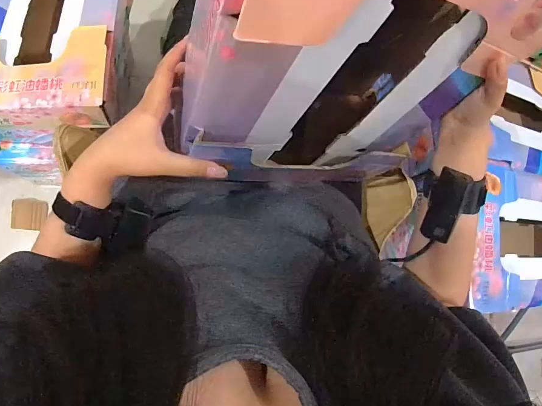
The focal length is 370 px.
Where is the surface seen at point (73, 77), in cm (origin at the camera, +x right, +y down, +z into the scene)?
(-27.1, -17.7, 44.4)

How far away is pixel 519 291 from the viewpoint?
547 millimetres

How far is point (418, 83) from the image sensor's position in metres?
0.281

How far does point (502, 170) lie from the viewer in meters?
0.577

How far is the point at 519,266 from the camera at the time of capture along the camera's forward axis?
1.817 ft

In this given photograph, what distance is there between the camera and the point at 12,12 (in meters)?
0.442

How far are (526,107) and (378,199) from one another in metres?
0.611

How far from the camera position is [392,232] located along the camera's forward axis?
0.527 metres

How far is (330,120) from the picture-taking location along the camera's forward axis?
0.467 m

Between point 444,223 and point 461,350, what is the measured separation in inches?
5.29

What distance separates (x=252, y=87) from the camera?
0.258m

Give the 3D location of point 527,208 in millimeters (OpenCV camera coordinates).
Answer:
(494, 16, 583)

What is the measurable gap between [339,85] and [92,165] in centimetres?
30.1

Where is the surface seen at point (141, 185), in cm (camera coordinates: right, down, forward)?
(-14.8, -1.9, 40.9)

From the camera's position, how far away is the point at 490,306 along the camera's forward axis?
0.522 meters
